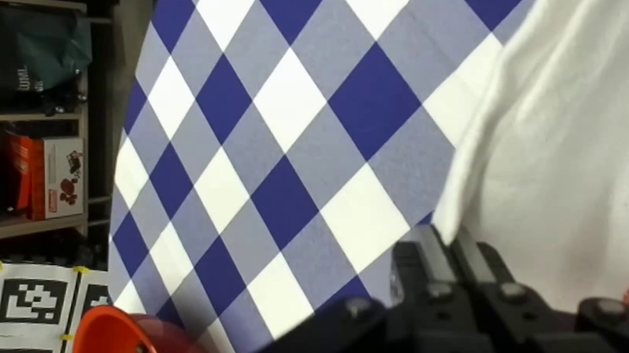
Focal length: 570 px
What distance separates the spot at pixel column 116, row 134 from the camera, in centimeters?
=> 207.6 cm
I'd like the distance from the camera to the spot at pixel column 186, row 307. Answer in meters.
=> 0.437 m
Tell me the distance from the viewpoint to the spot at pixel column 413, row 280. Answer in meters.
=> 0.139 m
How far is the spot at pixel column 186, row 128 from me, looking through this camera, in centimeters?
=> 41.1 cm
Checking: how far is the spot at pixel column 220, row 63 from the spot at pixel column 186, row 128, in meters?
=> 0.061 m
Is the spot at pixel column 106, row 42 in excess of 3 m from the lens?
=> Nope
